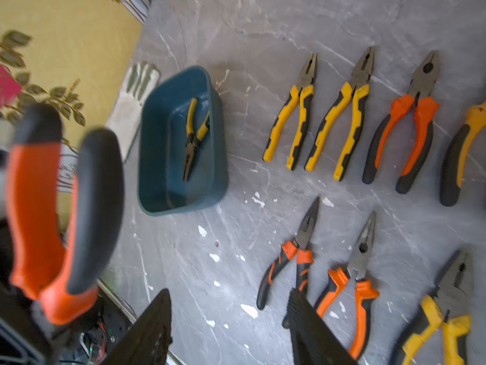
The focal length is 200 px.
Input: Suppose the image is rotated so its right edge becomes the top edge. Would the orange-and-black pliers at (418,98) be below or above the orange-handled pliers at (339,276)?
Output: above
Input: Does a tool sliding straight from the orange-handled pliers at (339,276) to the orange-and-black pliers at (418,98) move toward the image's left edge?
Output: no
Input: Scrolling through this picture from its lower end, which of the orange-handled pliers at (339,276) or the orange-and-black pliers at (418,98) do you come across first?
Output: the orange-handled pliers
